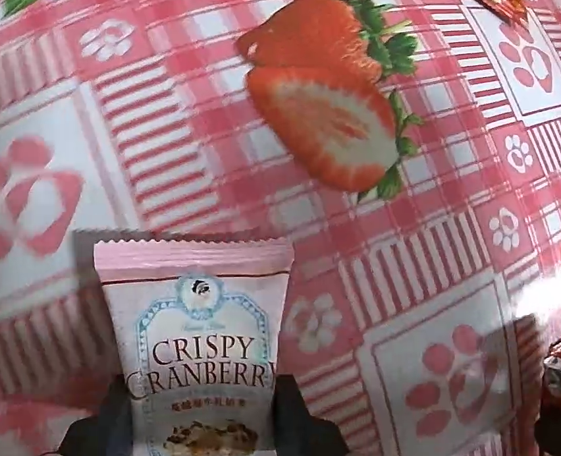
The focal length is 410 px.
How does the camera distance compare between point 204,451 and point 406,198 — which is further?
point 406,198

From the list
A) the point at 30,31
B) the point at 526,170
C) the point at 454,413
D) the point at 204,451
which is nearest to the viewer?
the point at 204,451

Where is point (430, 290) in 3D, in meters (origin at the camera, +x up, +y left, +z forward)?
(-0.021, -0.057, 0.144)

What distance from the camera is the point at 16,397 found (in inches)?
4.14

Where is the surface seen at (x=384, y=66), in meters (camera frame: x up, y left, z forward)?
(0.066, -0.044, 0.153)

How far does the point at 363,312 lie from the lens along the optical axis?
13.7cm

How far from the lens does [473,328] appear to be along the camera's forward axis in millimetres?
147

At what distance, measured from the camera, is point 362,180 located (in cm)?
14.3

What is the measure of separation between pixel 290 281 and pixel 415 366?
0.058 metres

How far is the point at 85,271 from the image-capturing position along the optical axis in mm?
117

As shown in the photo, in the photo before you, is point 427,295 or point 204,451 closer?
point 204,451

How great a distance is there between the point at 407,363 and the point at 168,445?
89mm

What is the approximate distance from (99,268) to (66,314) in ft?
0.089

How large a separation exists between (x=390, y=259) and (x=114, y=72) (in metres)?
0.117

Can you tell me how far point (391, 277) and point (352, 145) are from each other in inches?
1.91

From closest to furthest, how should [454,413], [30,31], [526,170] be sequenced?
[30,31] < [454,413] < [526,170]

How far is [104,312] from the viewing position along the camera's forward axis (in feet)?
0.384

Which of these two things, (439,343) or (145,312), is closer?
(145,312)

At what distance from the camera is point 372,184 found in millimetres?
144

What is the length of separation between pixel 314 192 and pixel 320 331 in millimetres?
47

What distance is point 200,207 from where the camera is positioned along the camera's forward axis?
0.128 metres

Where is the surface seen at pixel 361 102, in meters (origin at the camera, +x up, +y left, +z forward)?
(0.048, -0.032, 0.148)

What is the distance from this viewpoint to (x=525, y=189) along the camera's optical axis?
0.164 m
